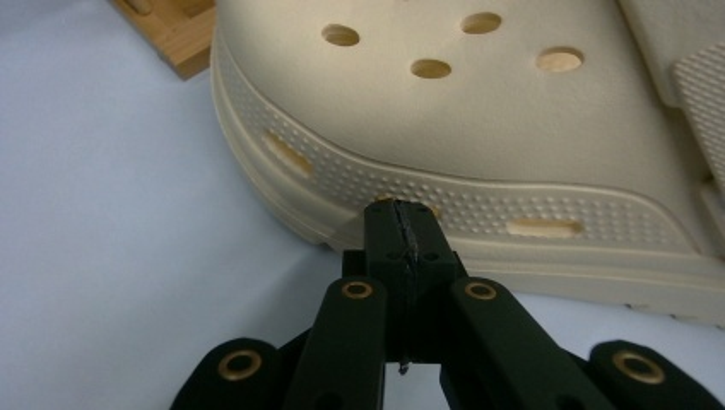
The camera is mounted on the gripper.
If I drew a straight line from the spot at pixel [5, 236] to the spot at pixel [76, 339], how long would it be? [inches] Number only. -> 1.9
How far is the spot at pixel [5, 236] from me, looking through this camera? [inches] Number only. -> 5.3
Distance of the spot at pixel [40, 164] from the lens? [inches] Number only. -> 5.7
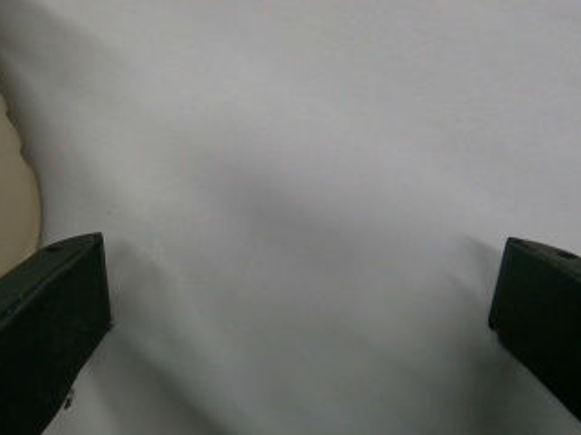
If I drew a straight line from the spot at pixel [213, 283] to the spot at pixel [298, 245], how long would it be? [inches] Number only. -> 1.1
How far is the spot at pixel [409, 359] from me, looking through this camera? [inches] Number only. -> 4.5
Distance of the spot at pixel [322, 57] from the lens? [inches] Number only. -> 5.6
